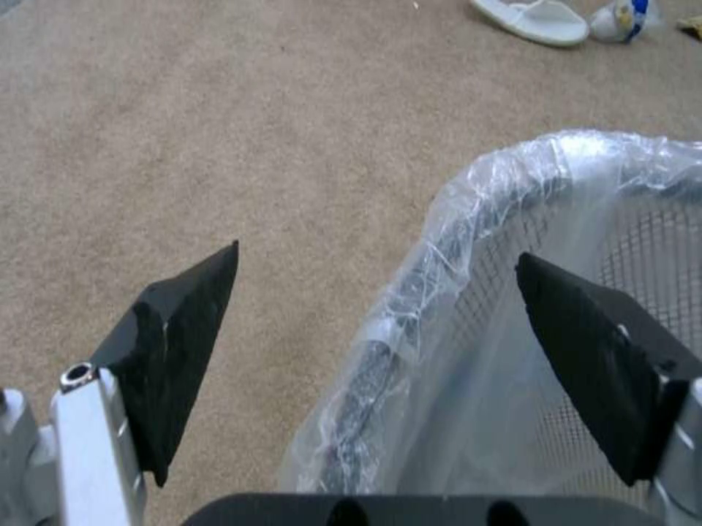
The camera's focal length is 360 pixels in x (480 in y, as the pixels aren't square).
camera-to-point (x=614, y=324) distance (mm): 86
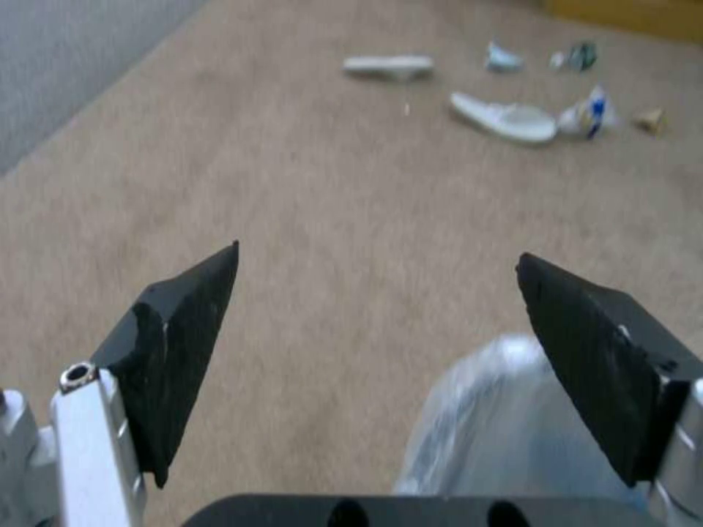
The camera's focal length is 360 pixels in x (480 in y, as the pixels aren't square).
camera-to-point (x=210, y=414) distance (mm): 436
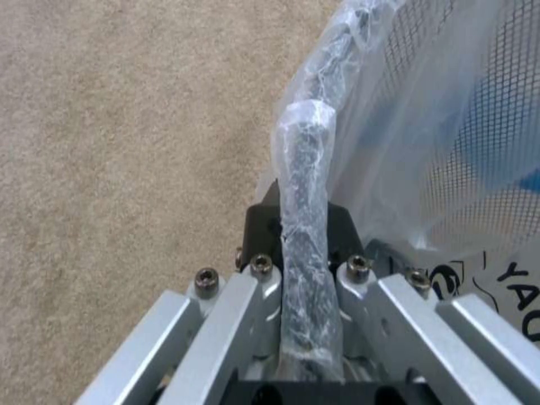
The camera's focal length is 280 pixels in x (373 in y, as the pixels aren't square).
camera-to-point (x=417, y=371) distance (mm): 71
